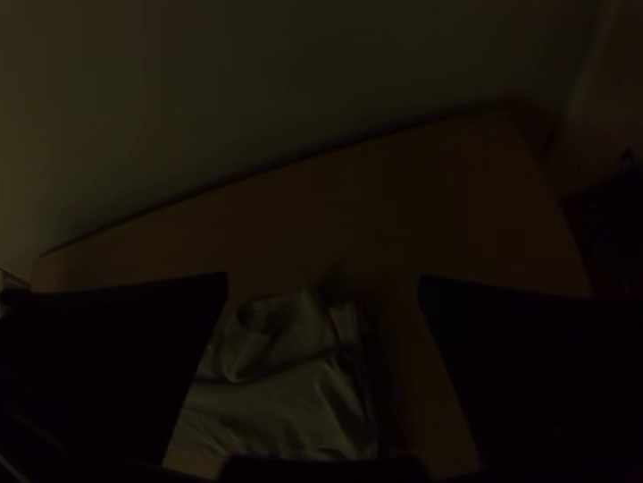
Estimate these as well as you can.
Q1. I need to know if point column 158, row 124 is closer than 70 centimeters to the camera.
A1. yes

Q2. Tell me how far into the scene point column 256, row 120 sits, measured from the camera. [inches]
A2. 15.8 inches

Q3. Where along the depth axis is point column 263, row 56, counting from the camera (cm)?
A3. 30.8 centimeters

